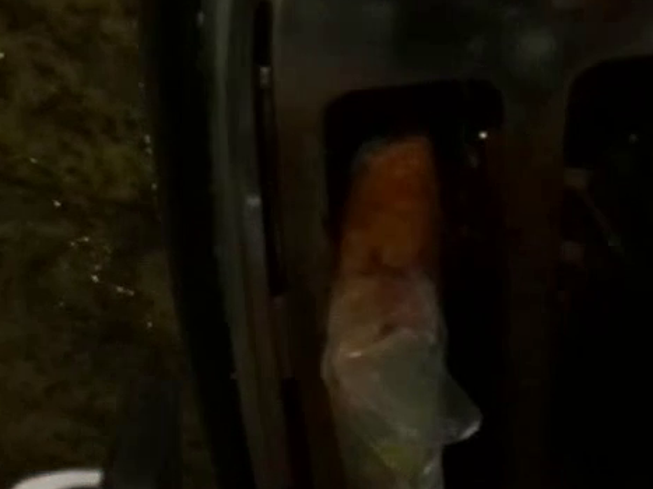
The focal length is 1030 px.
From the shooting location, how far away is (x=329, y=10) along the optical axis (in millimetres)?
196

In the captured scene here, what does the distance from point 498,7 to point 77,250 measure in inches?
10.14

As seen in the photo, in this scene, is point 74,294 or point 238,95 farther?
point 74,294

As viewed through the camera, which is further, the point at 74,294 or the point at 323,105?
the point at 74,294

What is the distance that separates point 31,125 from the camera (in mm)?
389

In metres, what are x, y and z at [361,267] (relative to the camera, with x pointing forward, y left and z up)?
(0.211, -0.007, -0.005)

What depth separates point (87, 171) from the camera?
1.311ft

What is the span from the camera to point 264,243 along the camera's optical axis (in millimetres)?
217

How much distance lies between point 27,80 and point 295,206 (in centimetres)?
20.4

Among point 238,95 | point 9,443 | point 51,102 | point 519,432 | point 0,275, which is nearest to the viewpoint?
point 238,95

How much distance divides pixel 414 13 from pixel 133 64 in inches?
8.08

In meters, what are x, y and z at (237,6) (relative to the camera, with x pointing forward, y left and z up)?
(0.194, 0.017, 0.044)

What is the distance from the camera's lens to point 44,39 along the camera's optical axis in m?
0.375

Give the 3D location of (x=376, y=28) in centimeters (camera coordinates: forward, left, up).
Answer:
(19.9, -0.9, 4.1)

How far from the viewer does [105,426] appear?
18.00 inches

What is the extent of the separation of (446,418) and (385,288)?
2.9 cm

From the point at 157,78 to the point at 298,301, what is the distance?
0.056 metres

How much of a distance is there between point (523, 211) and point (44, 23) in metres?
0.220

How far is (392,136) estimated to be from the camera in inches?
8.39

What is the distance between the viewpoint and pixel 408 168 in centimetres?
21.5

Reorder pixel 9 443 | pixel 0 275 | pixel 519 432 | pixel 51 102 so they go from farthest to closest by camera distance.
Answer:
pixel 9 443 > pixel 0 275 > pixel 51 102 > pixel 519 432

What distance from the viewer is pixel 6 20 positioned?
37.0cm

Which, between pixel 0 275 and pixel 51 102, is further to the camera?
pixel 0 275
